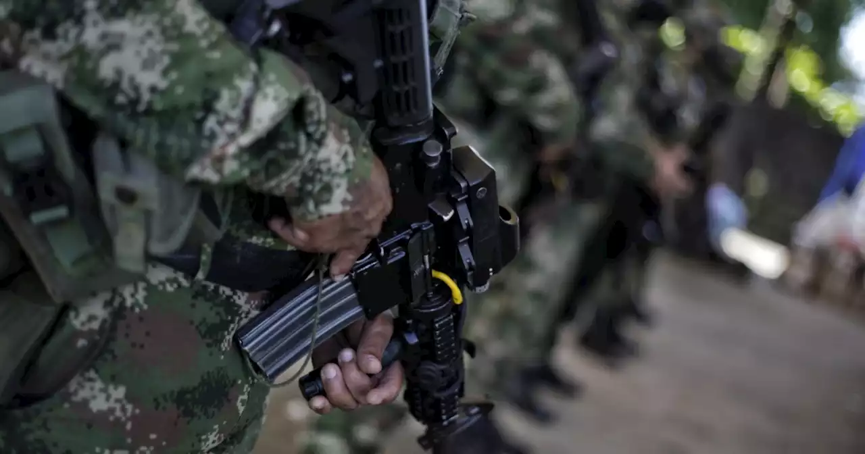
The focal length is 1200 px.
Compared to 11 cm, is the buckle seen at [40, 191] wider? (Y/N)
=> N
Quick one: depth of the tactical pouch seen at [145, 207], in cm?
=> roughly 119.3 cm
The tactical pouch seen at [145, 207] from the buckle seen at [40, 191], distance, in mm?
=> roughly 101 mm
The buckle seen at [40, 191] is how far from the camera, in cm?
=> roughly 117.4 cm
